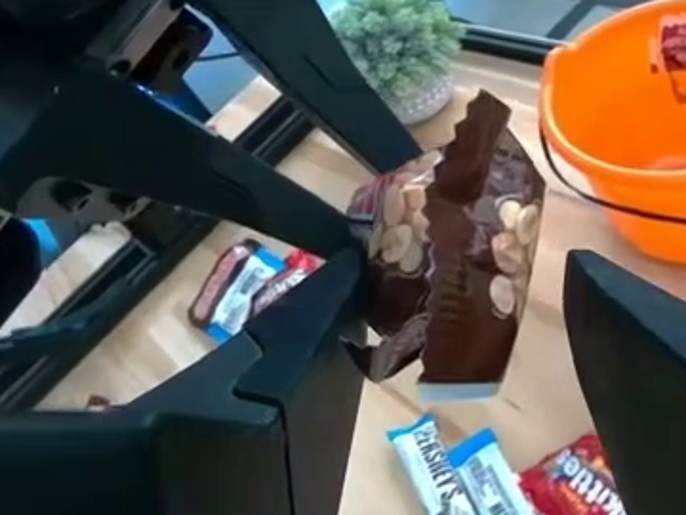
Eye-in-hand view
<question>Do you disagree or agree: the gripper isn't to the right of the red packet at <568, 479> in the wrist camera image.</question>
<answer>agree</answer>
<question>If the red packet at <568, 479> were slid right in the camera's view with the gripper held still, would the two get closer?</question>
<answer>no</answer>
